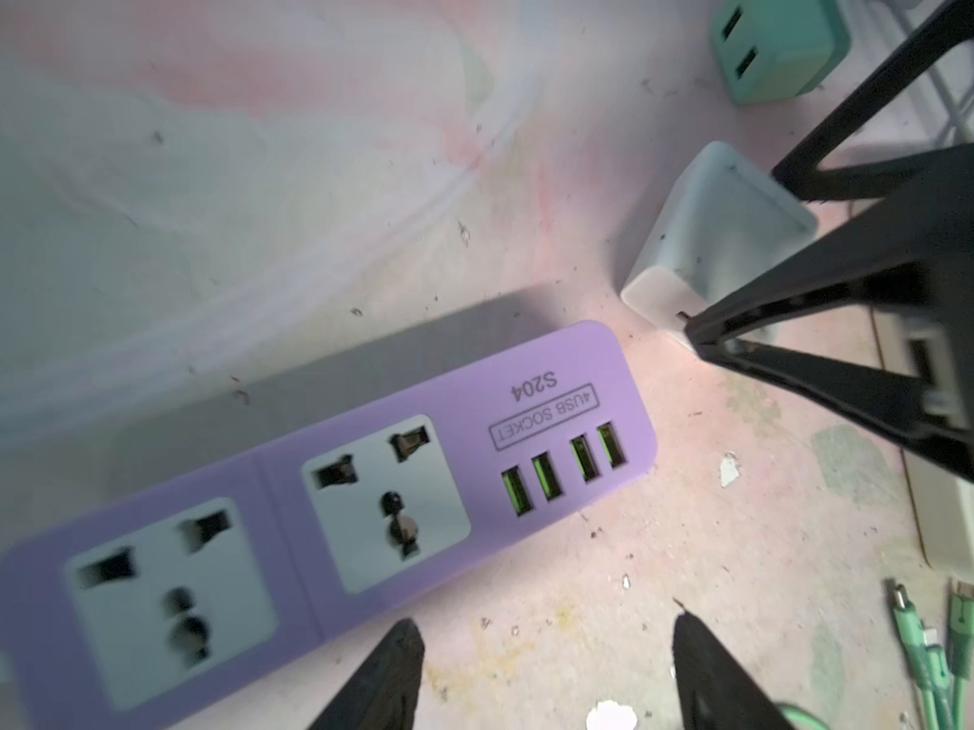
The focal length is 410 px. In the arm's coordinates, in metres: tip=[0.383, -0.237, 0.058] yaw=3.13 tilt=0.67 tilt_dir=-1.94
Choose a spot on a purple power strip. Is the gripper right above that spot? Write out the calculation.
Purple power strip: at (508, 409)
Where the gripper would land: (510, 571)
Offset right in the picture ≈ -0.007 m
Offset up in the picture ≈ 0.048 m
Picture right, in the arm's axes = (cos(yaw), sin(yaw)) = (cos(3.13), sin(3.13)) = (-1.000, 0.012)
Picture up, in the arm's axes = (-sin(yaw), cos(yaw)) = (-0.012, -1.000)
Move = offset right × picture right + offset up × picture up = -0.007 × (-1.000, 0.012) + 0.048 × (-0.012, -1.000) = (0.006, -0.048) m
Goal = tip + move = (0.383, -0.237) + (0.006, -0.048) = (0.389, -0.285) m
Length of the move = √(0.006² + (-0.048)²) = 0.048 m
Lined up (within 0.02 m)? 0.048 ≥ 0.02, so no
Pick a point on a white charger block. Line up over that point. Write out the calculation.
White charger block: at (732, 224)
Where the gripper would land: (510, 571)
Offset right in the picture ≈ 0.067 m
Offset up in the picture ≈ 0.107 m
Picture right, in the arm's axes = (cos(yaw), sin(yaw)) = (cos(3.13), sin(3.13)) = (-1.000, 0.012)
Picture up, in the arm's axes = (-sin(yaw), cos(yaw)) = (-0.012, -1.000)
Move = offset right × picture right + offset up × picture up = 0.067 × (-1.000, 0.012) + 0.107 × (-0.012, -1.000) = (-0.068, -0.106) m
Goal = tip + move = (0.383, -0.237) + (-0.068, -0.106) = (0.315, -0.343) m
Length of the move = √((-0.068)² + (-0.106)²) = 0.126 m
Lined up before moving (within 0.02 m)? 0.126 ≥ 0.02, so no
